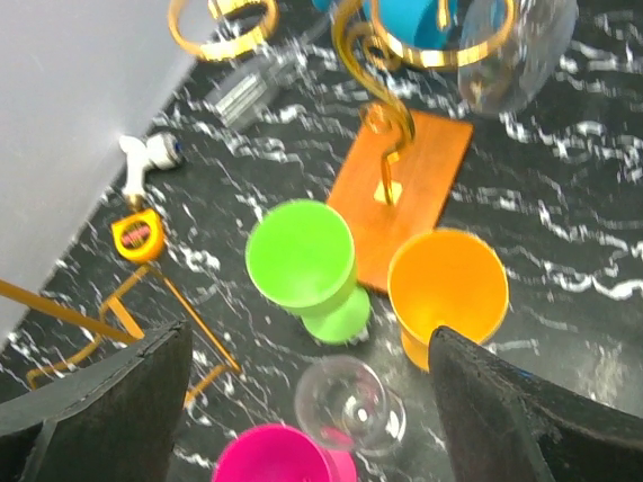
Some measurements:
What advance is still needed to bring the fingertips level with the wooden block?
0.291 m
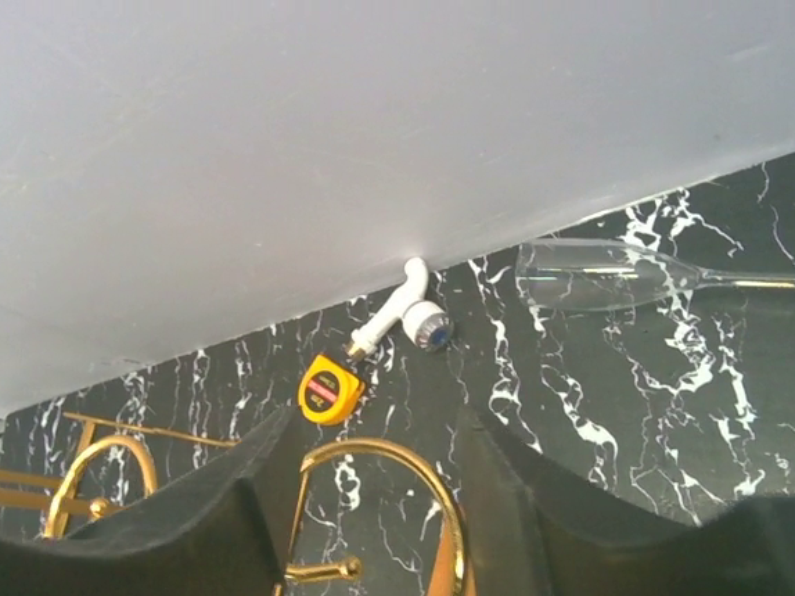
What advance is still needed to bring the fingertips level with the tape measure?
0.241 m
